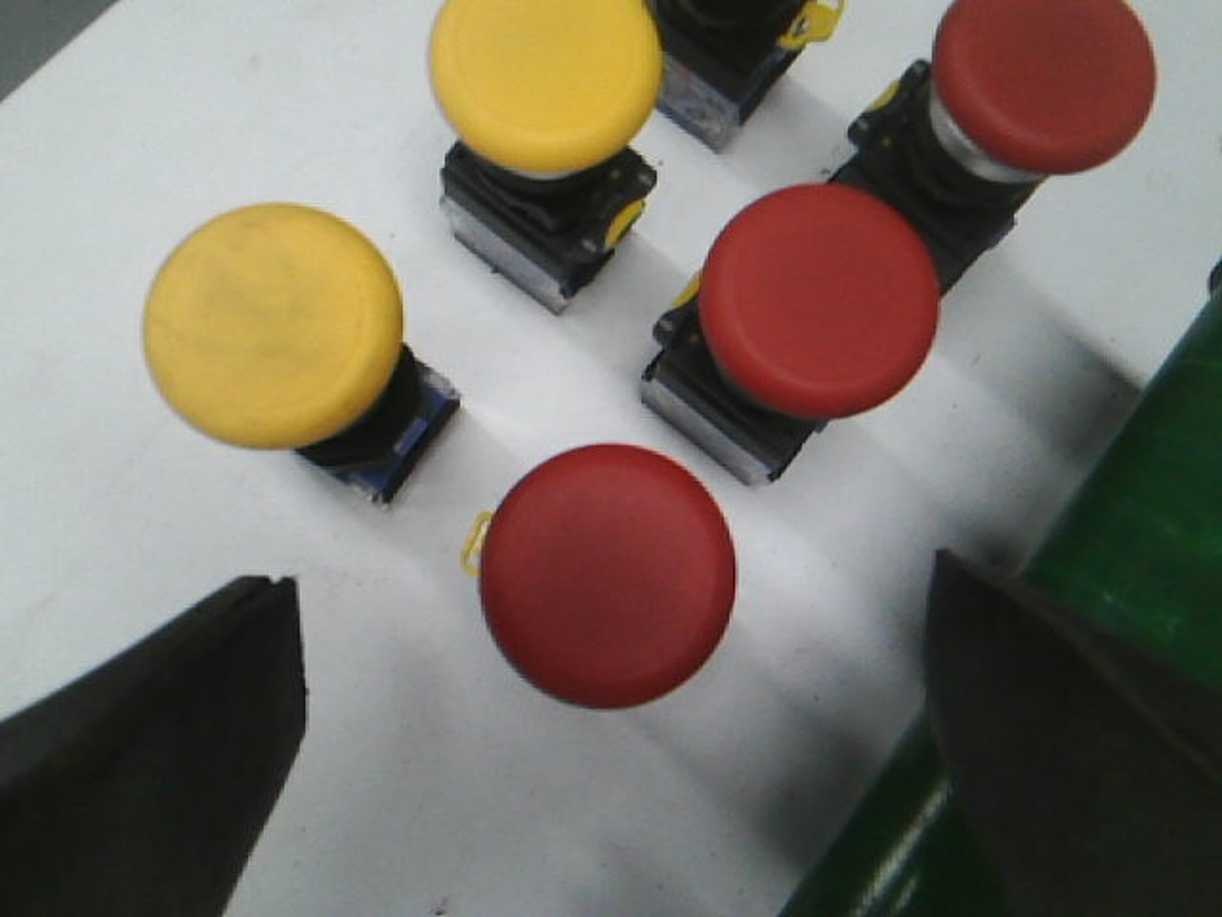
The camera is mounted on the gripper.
[request] Looking from the camera, where would a wedge on the red button at pixel column 608, row 553 stop it from drifting sideways into the yellow button at pixel column 273, row 314, right or left?
[reply] left
[request] Right or left: which direction should I push the yellow button at pixel column 273, row 314 to close its gap with the photo's centre line?
[reply] right
